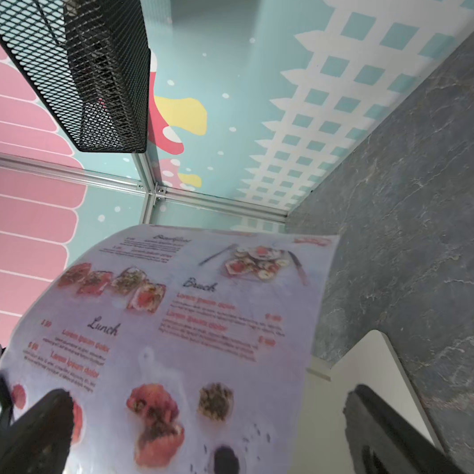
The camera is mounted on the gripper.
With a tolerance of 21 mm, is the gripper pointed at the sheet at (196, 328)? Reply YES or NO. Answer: YES
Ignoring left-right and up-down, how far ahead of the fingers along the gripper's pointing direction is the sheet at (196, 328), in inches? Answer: 1.0 in
